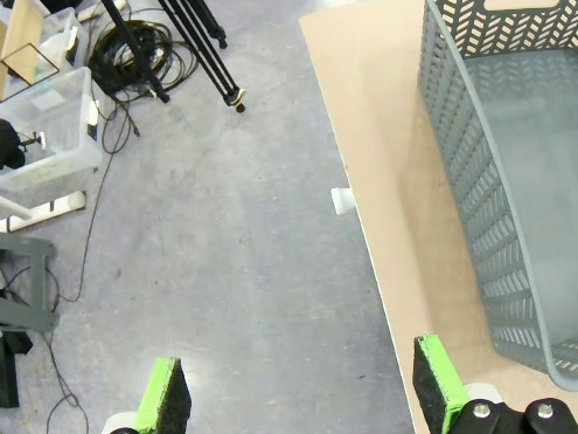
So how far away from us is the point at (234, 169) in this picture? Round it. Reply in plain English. The point at (234, 169) sits 1.4 m from the camera.
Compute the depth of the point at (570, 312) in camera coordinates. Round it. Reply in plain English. The camera sees the point at (570, 312) at a depth of 0.3 m.
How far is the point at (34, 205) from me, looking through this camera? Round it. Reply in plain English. The distance from the camera to the point at (34, 205) is 1.5 m.
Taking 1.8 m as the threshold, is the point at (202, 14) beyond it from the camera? no
